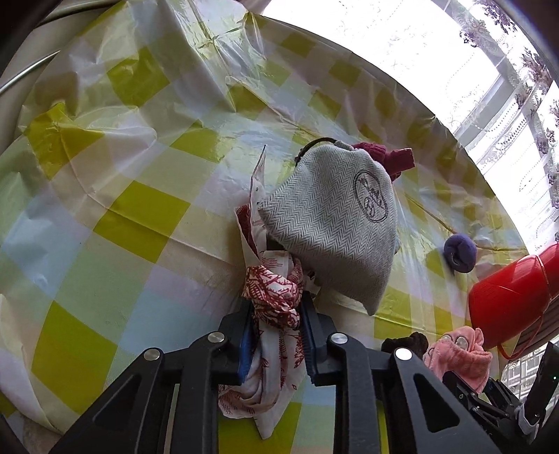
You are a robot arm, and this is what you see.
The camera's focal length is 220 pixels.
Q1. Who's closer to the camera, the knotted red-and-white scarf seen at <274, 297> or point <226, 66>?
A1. The knotted red-and-white scarf seen at <274, 297>, by the look of it.

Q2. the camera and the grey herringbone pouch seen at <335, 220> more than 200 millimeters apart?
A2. No.

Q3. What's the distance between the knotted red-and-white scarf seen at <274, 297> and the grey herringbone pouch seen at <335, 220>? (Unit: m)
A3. Best guess: 0.052 meters.

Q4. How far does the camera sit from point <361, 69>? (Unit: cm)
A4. Looks like 30.9 centimeters.

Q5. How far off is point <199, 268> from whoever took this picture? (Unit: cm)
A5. Point <199, 268> sits about 12.8 centimeters away.

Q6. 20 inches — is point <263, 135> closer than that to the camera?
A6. Yes.

